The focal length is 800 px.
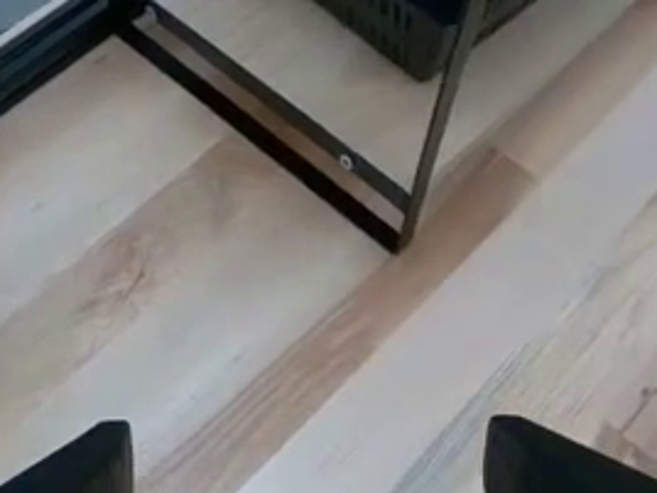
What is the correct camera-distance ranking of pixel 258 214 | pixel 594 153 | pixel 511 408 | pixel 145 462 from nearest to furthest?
pixel 145 462 < pixel 511 408 < pixel 258 214 < pixel 594 153

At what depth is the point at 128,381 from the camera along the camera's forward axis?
33.8 centimetres

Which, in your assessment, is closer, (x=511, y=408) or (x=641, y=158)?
(x=511, y=408)

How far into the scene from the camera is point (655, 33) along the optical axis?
0.471m

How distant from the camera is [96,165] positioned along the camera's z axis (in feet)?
1.296

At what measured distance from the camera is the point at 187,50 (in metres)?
0.428

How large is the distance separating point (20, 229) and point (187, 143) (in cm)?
9.4

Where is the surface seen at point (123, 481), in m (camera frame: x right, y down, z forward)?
(-0.025, 0.028, 0.092)

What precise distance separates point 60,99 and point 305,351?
0.191m

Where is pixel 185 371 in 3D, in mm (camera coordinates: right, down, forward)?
(-64, 55, 343)

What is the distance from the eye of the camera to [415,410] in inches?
13.54

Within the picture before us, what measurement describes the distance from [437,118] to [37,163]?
8.11 inches

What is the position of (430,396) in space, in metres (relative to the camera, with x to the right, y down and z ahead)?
(0.043, 0.065, 0.348)

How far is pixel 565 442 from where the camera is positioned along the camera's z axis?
0.315 feet

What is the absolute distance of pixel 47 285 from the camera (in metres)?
0.359

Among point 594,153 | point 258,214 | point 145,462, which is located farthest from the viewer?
point 594,153

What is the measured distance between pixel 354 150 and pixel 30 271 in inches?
6.29

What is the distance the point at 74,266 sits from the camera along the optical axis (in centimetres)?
36.5

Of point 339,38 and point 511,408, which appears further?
point 339,38

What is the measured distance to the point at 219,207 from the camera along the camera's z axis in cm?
38.8

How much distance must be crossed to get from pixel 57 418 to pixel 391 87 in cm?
21.2

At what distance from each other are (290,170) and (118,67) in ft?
0.372

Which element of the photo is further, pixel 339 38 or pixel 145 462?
pixel 339 38
